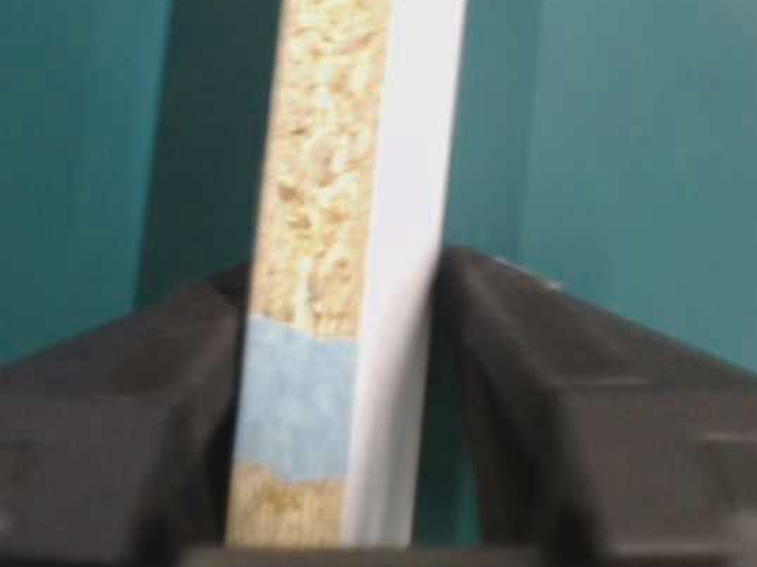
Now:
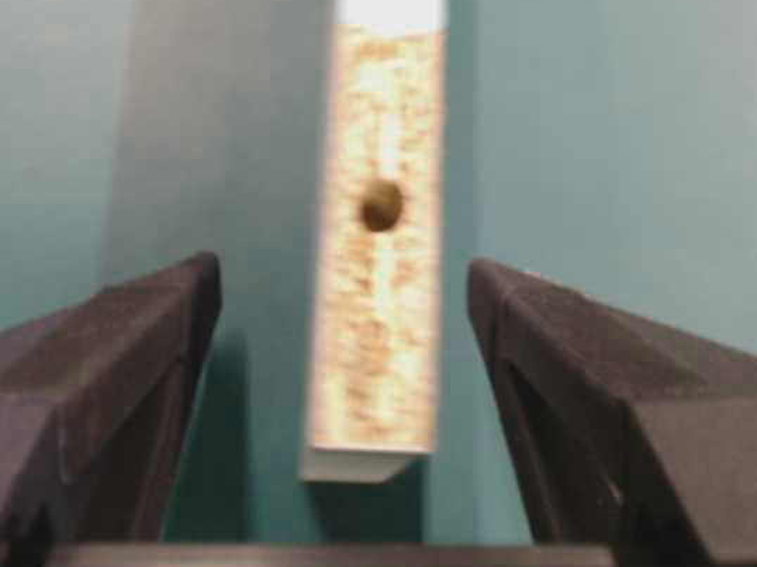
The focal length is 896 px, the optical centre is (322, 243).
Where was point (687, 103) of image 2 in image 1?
out of view
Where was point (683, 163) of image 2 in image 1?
out of view
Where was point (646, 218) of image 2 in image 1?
out of view
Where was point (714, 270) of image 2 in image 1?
out of view
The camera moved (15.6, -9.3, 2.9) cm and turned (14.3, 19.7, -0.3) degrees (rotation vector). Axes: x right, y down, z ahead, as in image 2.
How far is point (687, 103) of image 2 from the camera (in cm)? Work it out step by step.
In image 1: out of view, so can't triangulate
Depth by eye: about 21.1 cm
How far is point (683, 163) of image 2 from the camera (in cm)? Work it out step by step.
In image 1: out of view, so can't triangulate
Depth by eye: about 20.6 cm
